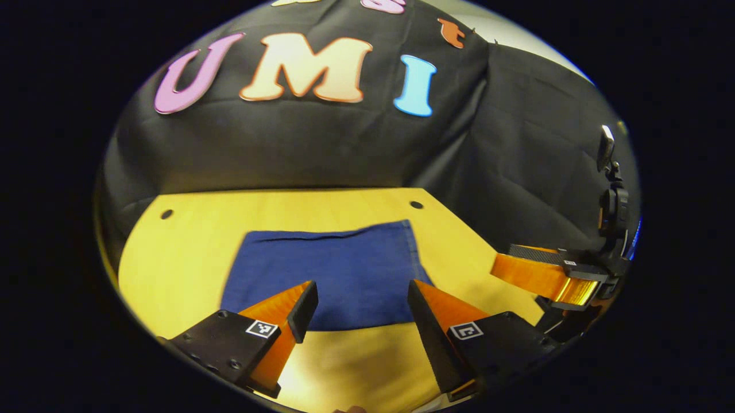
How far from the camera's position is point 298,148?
469 mm

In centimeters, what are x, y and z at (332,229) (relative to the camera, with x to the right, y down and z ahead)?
(-8.6, 5.2, 44.6)

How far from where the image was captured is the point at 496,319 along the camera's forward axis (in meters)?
0.059

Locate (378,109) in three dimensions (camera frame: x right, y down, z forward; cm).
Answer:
(3.4, -36.4, 50.2)

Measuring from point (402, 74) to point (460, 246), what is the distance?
2.117ft

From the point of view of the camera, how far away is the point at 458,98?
563 mm

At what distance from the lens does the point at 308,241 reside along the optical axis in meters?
0.375

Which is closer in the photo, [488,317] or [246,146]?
[488,317]

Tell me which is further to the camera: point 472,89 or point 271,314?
point 472,89

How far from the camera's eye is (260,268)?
0.285 m

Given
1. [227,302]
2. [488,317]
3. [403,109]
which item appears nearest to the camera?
[488,317]

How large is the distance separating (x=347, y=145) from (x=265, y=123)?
0.855 ft

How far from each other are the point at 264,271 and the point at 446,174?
817 millimetres

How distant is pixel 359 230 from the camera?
0.430m

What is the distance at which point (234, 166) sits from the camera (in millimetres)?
424

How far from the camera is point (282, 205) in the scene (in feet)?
1.625

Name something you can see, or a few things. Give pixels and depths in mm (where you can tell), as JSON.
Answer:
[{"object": "blue jeans", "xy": [333, 269], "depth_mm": 321}, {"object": "yellow wooden table", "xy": [172, 258]}]

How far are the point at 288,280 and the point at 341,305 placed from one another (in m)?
0.103
